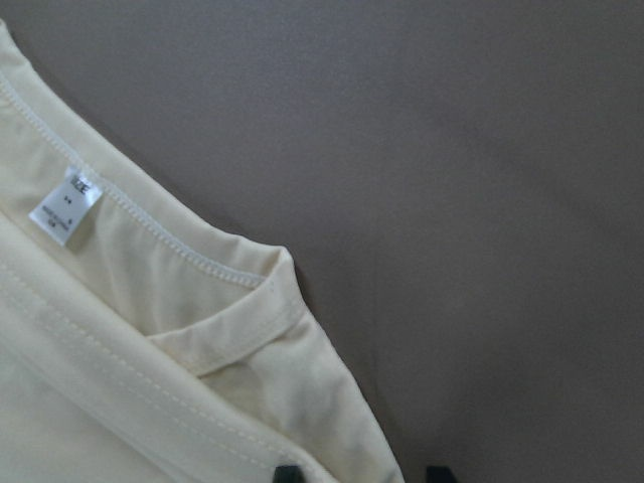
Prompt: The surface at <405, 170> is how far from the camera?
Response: 6.3 inches

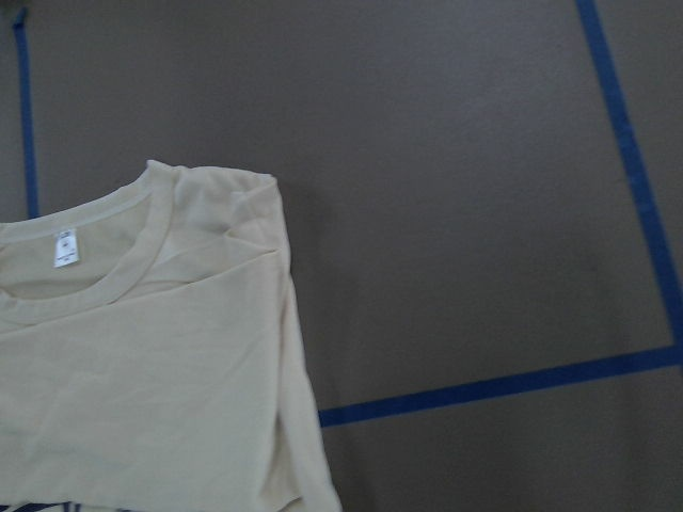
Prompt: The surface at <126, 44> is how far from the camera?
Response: 14.7 inches

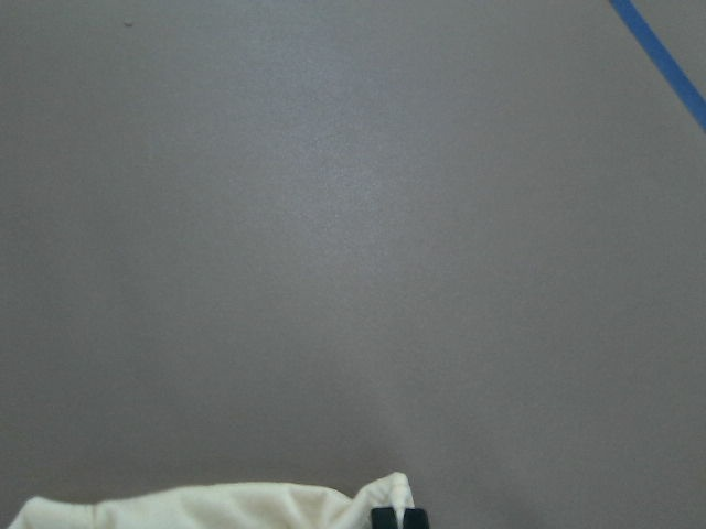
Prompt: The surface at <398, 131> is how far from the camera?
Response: 8.5 inches

